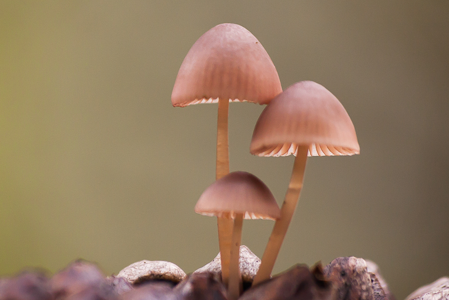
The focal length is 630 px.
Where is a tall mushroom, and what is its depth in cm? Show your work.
Position in the image: (224, 84)
Edges: (222, 279), (227, 23)
Apparent size = √((227 − 222)² + (279 − 23)²) = 256 px
Physical size ≈ 3.3 cm
Depth = focal length × physical size ÷ apparent size = 630 × 3.3 ÷ 256 = 8.1 cm
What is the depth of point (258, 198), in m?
0.076
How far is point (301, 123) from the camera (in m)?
0.075
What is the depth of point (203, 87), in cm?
8.1
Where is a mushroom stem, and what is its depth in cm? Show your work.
Position in the image: (218, 174)
Edges: (220, 98), (225, 284)
Apparent size = √((225 − 220)² + (284 − 98)²) = 186 px
Physical size ≈ 2.6 cm
Depth = focal length × physical size ÷ apparent size = 630 × 2.6 ÷ 186 = 8.8 cm
